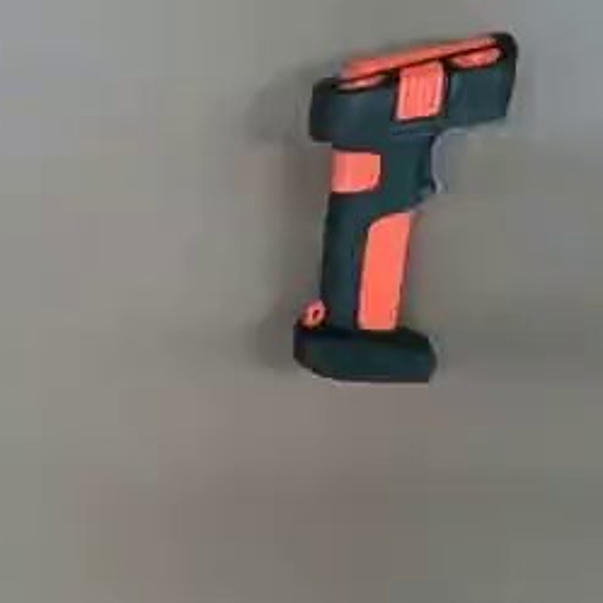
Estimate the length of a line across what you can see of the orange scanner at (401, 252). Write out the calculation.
Physical size ≈ 17.9 cm
Endpoints: (393, 382), (415, 46)
Size in pixels = √((415 - 393)² + (382 - 46)²) = 337 px
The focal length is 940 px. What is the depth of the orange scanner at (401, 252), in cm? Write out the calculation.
Depth = focal length · physical size / size in pixels = 940 · 17.9 / 337 = 49.9 cm
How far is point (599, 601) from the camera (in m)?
0.594
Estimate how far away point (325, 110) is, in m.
0.464
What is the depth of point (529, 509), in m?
0.575
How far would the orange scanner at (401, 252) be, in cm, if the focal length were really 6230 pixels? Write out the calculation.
Depth = focal length · physical size / size in pixels = 6230 · 17.9 / 337 = 330.9 cm
